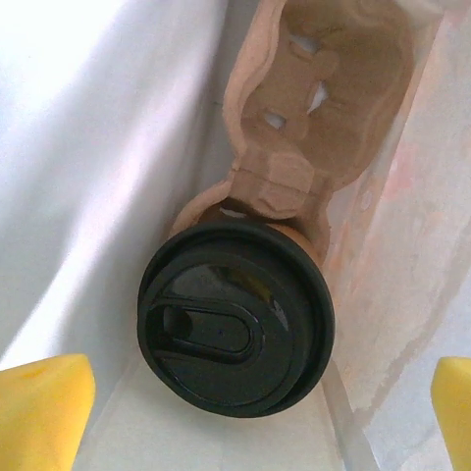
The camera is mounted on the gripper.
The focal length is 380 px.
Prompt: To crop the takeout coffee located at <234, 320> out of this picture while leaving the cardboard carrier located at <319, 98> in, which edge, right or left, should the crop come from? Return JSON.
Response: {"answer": "left"}

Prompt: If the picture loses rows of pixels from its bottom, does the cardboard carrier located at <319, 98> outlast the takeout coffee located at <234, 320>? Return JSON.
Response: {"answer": "yes"}

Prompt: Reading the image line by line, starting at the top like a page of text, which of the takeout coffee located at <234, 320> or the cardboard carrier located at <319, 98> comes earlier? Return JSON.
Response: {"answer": "the cardboard carrier"}

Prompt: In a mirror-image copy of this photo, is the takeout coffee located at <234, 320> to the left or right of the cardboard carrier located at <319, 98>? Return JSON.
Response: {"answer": "right"}

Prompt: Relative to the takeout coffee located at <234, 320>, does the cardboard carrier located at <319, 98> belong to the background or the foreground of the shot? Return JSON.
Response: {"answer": "the background"}

